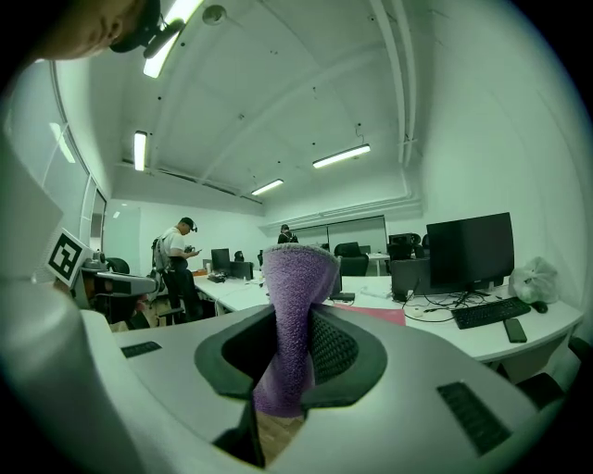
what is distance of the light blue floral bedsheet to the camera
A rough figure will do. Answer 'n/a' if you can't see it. n/a
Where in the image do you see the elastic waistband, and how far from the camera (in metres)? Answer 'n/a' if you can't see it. n/a
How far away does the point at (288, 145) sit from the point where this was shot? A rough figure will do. approx. 2.9 meters
